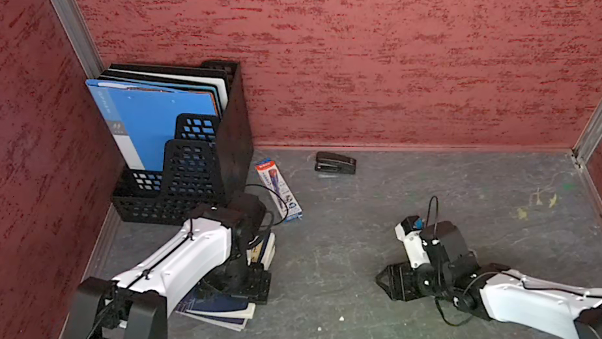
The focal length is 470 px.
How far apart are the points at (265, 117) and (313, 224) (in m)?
0.303
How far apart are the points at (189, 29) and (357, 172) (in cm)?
50.6
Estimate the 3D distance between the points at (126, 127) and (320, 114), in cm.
44.6
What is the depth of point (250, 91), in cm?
112.5
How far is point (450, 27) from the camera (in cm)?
98.8
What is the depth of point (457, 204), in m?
1.127
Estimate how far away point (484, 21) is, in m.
0.977
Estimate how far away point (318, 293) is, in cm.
97.6
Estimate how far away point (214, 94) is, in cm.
90.5
